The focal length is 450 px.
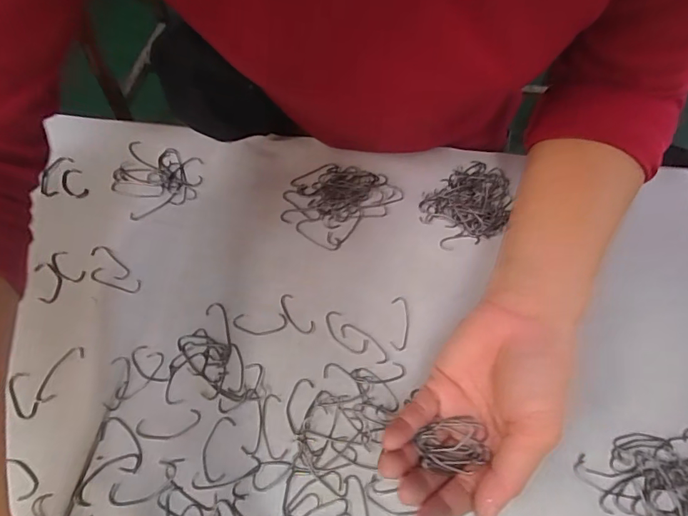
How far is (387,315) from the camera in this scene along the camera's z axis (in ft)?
1.105

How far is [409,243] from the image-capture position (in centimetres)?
37.2

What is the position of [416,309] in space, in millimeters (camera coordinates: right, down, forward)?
(54, 38, 338)

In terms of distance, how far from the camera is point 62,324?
326mm

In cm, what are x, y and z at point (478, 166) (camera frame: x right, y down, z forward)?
(12.2, -8.3, 41.2)

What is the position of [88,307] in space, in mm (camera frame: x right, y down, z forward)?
(-188, 36, 335)

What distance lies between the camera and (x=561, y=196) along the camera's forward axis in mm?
280

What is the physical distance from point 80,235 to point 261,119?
7.38 inches

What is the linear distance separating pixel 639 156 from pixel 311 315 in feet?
0.806

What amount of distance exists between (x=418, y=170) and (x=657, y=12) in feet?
0.666

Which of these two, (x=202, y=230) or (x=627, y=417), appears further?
(x=202, y=230)

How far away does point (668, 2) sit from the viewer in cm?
24.4

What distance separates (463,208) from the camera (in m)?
0.381

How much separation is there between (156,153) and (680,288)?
45.7 centimetres

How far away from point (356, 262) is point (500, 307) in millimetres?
137

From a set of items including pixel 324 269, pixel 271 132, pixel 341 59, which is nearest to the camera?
pixel 341 59

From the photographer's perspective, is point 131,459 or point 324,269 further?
point 324,269

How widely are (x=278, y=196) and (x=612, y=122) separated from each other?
255 millimetres

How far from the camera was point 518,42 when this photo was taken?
0.227 metres

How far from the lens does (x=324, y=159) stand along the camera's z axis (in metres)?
0.421

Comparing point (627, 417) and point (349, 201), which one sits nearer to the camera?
point (627, 417)

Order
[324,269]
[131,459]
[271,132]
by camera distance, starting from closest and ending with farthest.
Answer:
1. [131,459]
2. [324,269]
3. [271,132]

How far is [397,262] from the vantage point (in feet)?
1.188
